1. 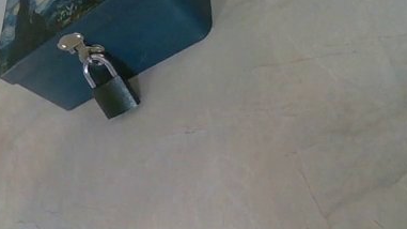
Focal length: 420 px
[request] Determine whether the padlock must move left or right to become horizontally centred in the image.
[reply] right
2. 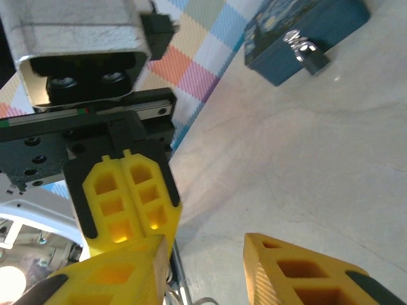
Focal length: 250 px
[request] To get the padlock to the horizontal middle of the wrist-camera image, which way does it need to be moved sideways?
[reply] left
